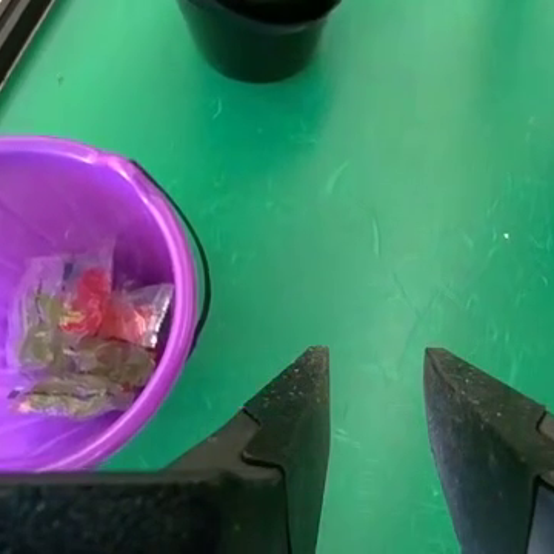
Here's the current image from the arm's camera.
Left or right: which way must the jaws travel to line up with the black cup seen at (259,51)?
left
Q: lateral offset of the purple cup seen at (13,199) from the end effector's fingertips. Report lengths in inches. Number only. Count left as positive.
7.4
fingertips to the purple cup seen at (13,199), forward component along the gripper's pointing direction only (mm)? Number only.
173
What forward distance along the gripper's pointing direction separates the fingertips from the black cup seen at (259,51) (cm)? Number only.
30.2
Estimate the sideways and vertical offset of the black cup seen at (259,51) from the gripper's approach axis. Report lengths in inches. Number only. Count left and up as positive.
(2.6, 3.5)
